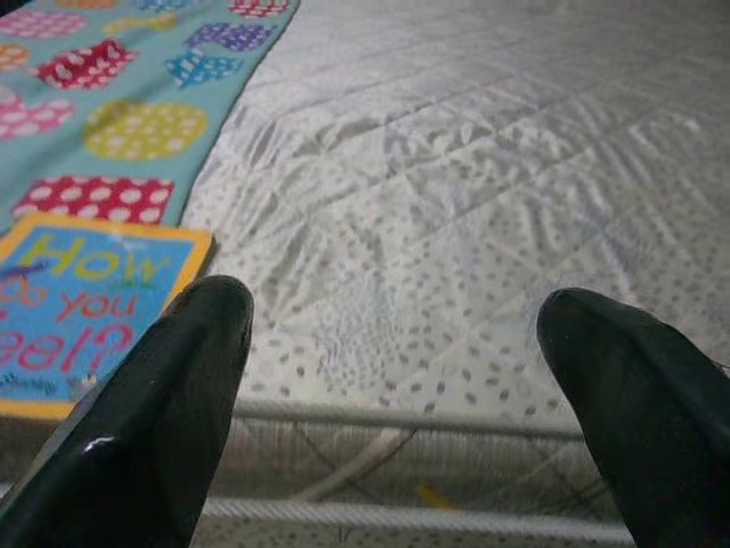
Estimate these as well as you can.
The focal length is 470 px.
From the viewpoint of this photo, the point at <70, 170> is forty-seven centimetres away.
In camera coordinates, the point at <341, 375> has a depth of thirty-two centimetres.
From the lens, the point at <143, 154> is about fifty centimetres away.
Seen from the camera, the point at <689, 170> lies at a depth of fifty-five centimetres.
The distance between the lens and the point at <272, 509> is thirty-one centimetres.
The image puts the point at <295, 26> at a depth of eighty-six centimetres.
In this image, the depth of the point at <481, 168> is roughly fifty-two centimetres.
